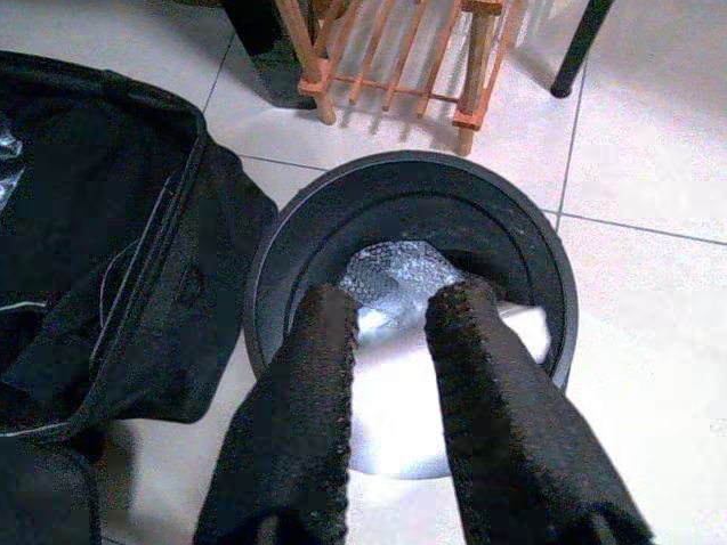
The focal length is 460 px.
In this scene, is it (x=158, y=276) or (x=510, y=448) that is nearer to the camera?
(x=510, y=448)

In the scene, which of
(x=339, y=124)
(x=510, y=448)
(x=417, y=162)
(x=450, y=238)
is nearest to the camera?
(x=510, y=448)

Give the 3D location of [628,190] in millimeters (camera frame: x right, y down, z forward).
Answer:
(343, -106, 591)

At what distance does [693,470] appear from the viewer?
50.2 cm

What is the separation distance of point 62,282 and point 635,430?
2.085 feet

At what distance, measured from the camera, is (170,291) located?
0.43 metres

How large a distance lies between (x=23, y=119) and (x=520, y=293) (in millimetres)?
599

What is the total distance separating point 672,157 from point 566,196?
0.15 metres

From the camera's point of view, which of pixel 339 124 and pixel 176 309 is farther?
pixel 339 124

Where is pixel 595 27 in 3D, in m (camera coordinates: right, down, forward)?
(0.257, -0.272, 0.503)

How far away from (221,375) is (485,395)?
0.57 metres

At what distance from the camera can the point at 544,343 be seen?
1.106 feet

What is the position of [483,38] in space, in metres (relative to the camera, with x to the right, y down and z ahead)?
(0.113, -0.221, 0.427)

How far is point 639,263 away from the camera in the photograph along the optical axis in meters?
0.57

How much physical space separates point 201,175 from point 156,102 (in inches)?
3.52

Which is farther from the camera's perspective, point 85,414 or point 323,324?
point 85,414

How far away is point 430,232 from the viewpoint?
47.3 centimetres

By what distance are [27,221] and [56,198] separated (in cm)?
3.8

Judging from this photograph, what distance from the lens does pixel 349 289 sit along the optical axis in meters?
0.48

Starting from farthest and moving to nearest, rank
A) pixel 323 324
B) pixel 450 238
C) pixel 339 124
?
pixel 339 124 > pixel 450 238 > pixel 323 324

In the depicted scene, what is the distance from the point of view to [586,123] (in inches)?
24.35

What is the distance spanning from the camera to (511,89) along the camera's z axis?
645 millimetres

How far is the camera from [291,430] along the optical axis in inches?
2.45
